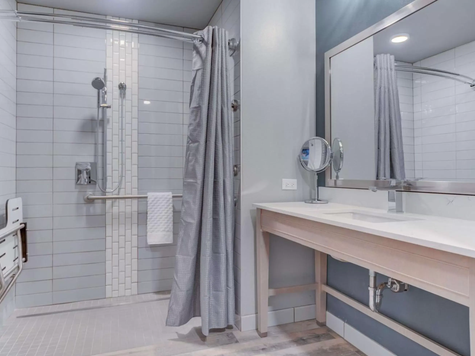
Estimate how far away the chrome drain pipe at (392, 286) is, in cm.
145.1
